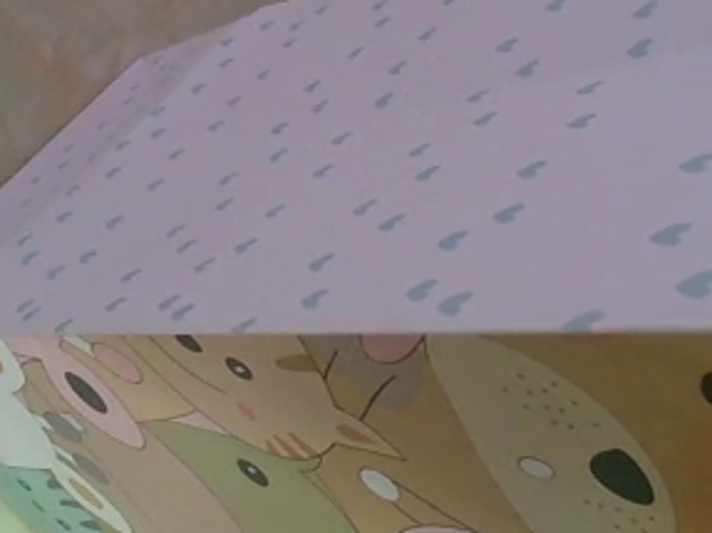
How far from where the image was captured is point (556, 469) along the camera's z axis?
10.7 centimetres

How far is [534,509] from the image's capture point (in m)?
0.12

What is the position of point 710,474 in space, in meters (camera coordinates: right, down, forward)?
(0.033, 0.019, 0.095)

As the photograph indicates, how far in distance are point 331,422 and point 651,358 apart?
0.05 meters

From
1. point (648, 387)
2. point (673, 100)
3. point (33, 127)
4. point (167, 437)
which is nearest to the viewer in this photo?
point (648, 387)

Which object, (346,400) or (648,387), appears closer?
(648,387)

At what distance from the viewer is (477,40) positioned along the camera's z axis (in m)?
0.16

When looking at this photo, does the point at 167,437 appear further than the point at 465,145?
Yes

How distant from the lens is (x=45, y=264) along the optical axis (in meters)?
0.18

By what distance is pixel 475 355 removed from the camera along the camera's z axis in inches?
4.03

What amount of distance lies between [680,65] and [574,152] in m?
0.02

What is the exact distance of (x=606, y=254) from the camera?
100 mm

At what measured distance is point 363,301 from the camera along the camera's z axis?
0.378 ft

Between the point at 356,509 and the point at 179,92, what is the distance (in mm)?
116

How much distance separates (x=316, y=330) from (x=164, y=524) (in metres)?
0.09

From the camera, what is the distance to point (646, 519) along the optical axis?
0.341ft

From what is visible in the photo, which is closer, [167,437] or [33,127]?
[167,437]

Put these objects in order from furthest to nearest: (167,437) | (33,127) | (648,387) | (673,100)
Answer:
(33,127)
(167,437)
(673,100)
(648,387)

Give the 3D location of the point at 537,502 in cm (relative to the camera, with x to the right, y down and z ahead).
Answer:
(2.0, 2.7, 11.4)

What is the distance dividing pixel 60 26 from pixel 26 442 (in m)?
0.12

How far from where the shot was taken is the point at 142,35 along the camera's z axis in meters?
0.27

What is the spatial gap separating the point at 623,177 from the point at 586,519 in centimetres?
3.8

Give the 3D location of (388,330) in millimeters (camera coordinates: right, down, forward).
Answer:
(3, 7, 108)
